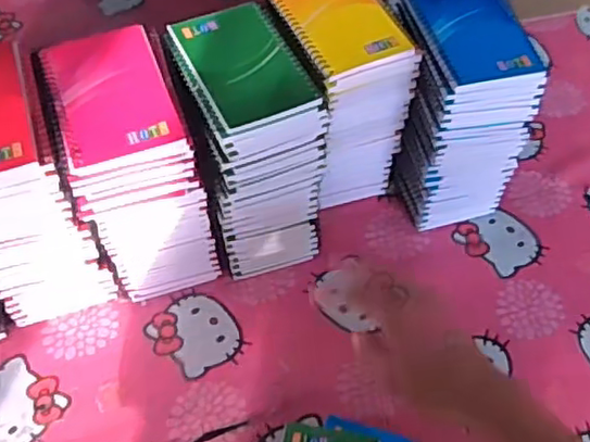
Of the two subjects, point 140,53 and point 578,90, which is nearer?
point 140,53

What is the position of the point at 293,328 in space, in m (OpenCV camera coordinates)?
(0.000, 0.102, 0.671)

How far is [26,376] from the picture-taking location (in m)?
0.650

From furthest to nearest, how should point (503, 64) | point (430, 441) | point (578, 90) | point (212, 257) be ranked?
point (578, 90) > point (212, 257) > point (430, 441) > point (503, 64)

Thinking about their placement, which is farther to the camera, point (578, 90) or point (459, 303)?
point (578, 90)

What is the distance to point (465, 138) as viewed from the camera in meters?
0.595

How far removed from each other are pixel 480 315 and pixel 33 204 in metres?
0.415

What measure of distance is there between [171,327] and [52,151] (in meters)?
0.228

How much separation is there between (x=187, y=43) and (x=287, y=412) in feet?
1.091

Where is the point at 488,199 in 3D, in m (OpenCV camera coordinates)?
(0.202, -0.023, 0.701)

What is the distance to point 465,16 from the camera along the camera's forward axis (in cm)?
57.4

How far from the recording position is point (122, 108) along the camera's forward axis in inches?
20.67

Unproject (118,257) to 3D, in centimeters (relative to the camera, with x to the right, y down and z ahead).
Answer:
(-15.3, 3.1, 62.3)

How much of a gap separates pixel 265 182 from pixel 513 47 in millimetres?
239

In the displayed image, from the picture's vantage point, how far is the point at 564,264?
0.698 metres

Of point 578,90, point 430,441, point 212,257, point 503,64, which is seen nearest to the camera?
point 503,64

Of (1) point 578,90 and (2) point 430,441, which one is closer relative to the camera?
(2) point 430,441

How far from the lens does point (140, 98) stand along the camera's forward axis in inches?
20.87

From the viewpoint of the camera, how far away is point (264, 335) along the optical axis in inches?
26.26

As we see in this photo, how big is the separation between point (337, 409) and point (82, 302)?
0.862 ft

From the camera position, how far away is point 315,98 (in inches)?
21.32

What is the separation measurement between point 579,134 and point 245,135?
1.532ft

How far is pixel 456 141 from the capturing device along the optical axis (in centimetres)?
59.4
